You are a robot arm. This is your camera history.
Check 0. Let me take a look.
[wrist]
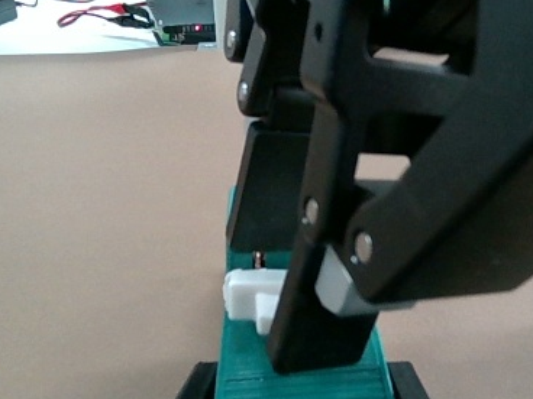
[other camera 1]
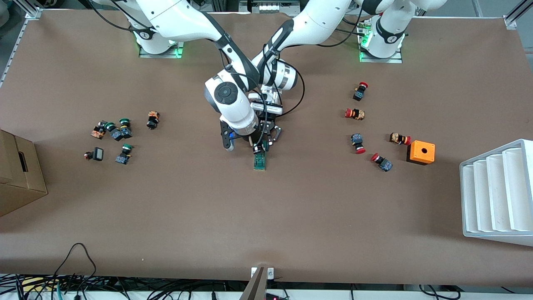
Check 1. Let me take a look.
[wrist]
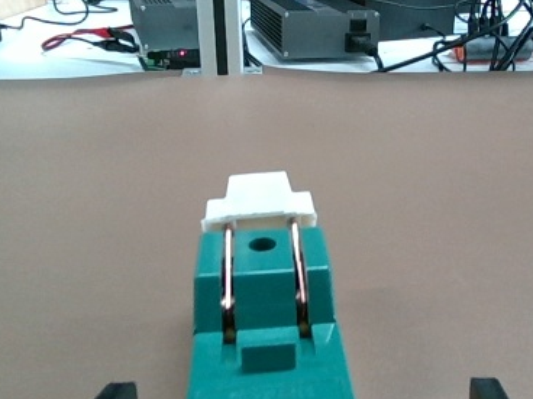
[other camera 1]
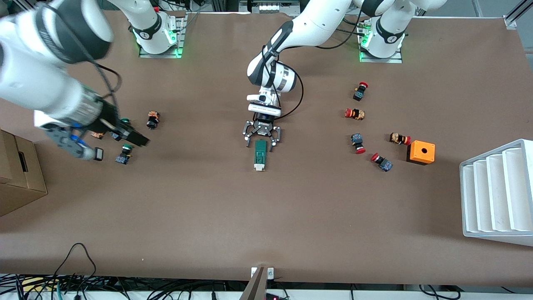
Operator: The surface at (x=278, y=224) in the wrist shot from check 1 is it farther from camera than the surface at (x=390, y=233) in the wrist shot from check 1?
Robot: no
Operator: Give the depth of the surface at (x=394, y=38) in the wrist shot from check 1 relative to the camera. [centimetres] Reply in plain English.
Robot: From where the picture was taken, the surface at (x=394, y=38) in the wrist shot from check 1 is about 78 cm away.
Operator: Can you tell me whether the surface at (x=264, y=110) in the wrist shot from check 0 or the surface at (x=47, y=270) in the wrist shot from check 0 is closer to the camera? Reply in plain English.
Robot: Of the surface at (x=264, y=110) in the wrist shot from check 0 and the surface at (x=47, y=270) in the wrist shot from check 0, the camera is closer to the surface at (x=264, y=110) in the wrist shot from check 0.
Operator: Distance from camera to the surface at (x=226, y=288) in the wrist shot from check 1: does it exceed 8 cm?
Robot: yes
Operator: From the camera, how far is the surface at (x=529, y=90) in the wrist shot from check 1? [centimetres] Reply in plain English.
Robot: The surface at (x=529, y=90) in the wrist shot from check 1 is at a depth of 51 cm.
